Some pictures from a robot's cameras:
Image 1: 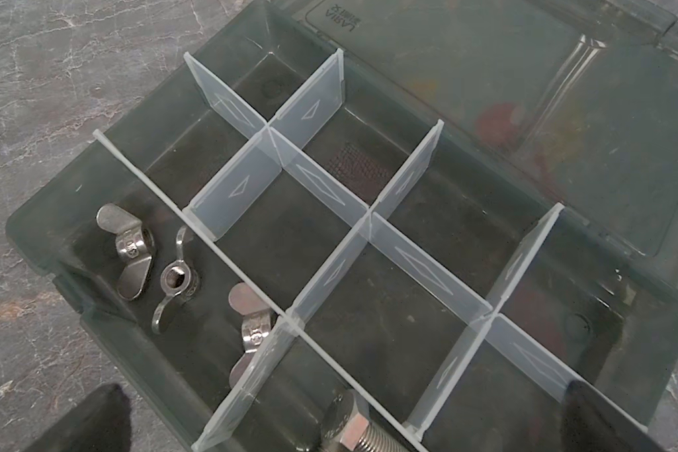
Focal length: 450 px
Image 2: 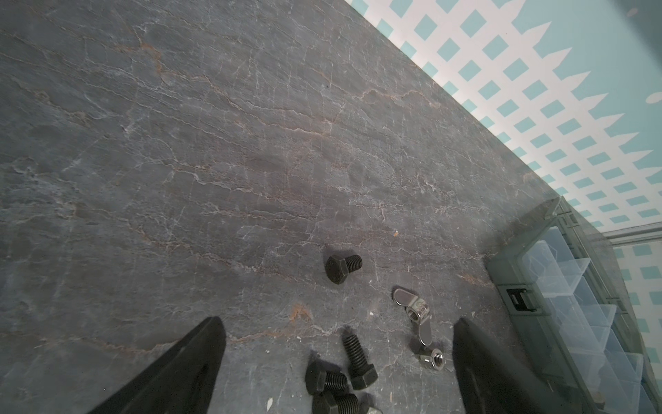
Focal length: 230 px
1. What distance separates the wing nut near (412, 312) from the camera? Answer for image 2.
241 millimeters
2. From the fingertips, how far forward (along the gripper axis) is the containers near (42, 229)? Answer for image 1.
149 millimeters
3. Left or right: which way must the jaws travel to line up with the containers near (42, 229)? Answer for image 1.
left
